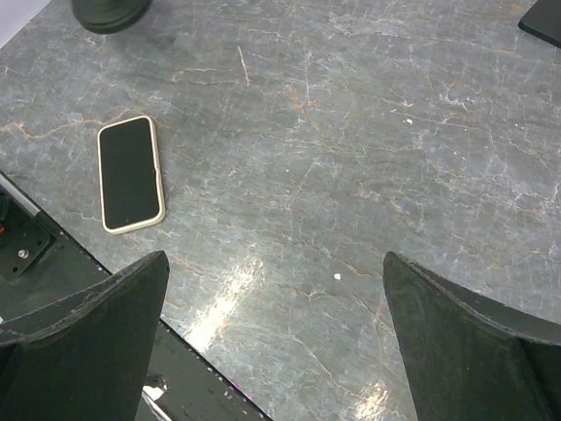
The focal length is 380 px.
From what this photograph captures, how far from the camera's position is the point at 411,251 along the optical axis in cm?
39.7

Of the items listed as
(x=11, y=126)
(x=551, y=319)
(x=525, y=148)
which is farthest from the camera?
(x=11, y=126)

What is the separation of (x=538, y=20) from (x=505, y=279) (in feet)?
1.071

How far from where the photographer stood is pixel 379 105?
461 mm

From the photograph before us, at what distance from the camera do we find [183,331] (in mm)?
405

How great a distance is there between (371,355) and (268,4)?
0.483m

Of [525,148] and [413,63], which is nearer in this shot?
[525,148]

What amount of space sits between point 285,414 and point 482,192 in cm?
30.5

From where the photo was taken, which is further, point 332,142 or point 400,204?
point 332,142

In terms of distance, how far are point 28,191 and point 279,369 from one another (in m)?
0.397

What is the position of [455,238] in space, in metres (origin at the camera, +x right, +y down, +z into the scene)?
(0.183, 0.029, 0.395)

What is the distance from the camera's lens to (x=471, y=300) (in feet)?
0.309

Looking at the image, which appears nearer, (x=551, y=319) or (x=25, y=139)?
(x=551, y=319)

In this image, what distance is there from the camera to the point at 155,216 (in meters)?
0.444

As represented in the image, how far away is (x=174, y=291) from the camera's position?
0.421 metres

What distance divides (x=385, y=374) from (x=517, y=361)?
329 mm

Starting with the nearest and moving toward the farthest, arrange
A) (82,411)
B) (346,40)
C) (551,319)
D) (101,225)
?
1. (82,411)
2. (551,319)
3. (101,225)
4. (346,40)

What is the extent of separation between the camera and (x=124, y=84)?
1.747 feet

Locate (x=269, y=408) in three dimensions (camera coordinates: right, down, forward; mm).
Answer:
(-11, 192, 368)

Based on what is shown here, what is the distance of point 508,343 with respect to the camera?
6.9 cm

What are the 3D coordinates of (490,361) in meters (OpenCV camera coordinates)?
(0.041, 0.030, 0.074)

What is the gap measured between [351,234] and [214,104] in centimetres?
24.8

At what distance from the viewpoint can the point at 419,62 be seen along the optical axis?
47.2 centimetres
